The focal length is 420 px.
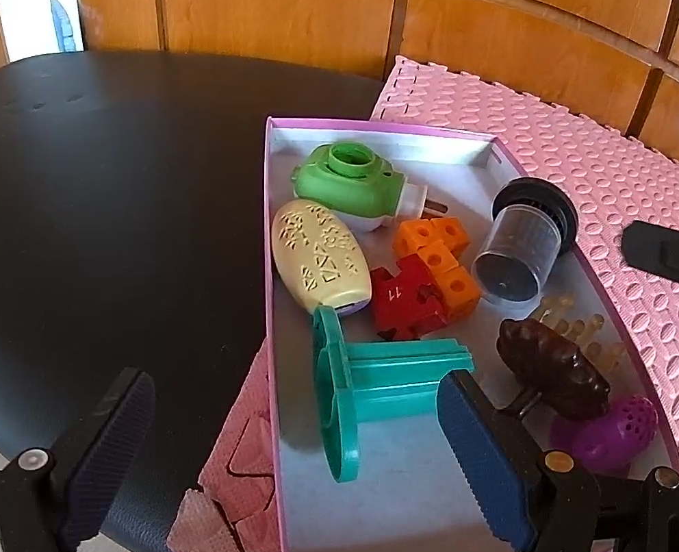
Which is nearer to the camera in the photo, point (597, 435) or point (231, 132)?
point (597, 435)

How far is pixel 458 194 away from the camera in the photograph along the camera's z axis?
0.302 m

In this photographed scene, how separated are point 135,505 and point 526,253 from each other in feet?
0.756

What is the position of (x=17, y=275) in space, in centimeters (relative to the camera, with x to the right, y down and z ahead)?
(-23.2, 0.3, 24.1)

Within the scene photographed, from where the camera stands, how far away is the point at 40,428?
0.176 meters

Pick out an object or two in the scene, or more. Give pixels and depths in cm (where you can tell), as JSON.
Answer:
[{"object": "dark brown brush", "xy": [551, 368], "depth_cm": 15.5}, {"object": "teal stand", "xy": [366, 381], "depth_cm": 15.1}, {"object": "purple perforated ball", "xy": [616, 429], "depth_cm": 14.6}, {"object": "black table", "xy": [58, 224], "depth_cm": 28.1}, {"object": "black lid", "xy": [556, 201], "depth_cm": 22.2}, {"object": "pink-edged box", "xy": [277, 327]}]

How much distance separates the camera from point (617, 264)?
0.287 meters

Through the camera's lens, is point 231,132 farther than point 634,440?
Yes

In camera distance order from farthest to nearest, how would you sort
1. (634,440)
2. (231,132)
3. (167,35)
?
(167,35), (231,132), (634,440)

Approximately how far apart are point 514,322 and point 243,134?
1.043 ft

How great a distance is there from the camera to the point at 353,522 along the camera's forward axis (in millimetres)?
145

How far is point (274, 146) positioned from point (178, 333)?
148mm

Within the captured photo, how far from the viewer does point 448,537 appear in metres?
0.143

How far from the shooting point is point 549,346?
15.4cm

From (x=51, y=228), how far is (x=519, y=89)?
58.7 cm

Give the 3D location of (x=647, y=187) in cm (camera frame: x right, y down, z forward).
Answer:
(37.0, -9.7, 39.4)

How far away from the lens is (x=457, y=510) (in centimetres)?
15.2

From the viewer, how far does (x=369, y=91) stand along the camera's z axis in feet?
1.637
